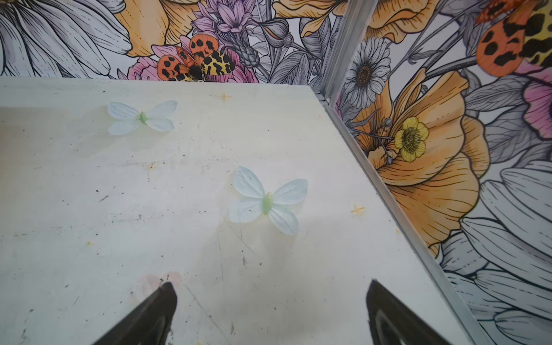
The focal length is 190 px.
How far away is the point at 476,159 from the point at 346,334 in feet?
0.817

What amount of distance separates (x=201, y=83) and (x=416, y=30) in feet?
1.241

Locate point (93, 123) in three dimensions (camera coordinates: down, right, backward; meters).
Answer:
(-0.082, -0.266, -0.289)

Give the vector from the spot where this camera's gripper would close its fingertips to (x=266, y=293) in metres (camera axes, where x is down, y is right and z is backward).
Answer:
(0.052, -0.003, -0.095)

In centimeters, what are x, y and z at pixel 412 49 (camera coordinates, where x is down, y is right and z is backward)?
(-19.3, 22.1, -30.1)

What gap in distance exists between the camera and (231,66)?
1.367 ft

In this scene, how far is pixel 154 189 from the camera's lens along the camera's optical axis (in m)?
0.239

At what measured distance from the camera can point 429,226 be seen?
0.980ft

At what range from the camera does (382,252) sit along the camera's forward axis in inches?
9.19

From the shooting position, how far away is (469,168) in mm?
245

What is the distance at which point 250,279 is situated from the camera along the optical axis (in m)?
0.194

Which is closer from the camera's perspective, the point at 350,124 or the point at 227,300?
the point at 227,300

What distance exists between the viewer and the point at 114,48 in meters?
0.350

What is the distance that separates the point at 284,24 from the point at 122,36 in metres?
0.296

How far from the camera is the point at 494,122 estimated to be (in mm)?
220

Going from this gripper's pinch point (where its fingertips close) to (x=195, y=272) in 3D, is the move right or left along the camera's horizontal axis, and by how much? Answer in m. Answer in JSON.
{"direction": "left", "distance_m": 0.074}

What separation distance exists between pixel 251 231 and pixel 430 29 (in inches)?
14.23

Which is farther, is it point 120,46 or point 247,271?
point 120,46

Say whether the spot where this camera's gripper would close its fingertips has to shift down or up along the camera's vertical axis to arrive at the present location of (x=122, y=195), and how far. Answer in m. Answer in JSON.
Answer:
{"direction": "up", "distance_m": 0.036}

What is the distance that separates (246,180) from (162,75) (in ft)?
1.017

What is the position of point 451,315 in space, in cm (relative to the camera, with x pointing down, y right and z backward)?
(13.1, 19.0, -20.2)

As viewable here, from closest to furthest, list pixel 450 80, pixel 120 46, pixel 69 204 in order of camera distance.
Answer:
pixel 69 204, pixel 450 80, pixel 120 46

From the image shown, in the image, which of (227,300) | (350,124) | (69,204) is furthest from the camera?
(350,124)

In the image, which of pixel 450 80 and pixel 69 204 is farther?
pixel 450 80

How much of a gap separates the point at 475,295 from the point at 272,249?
27.4cm

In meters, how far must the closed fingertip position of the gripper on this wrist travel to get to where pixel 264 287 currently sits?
0.109

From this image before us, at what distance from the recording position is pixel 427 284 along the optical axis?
0.717 feet
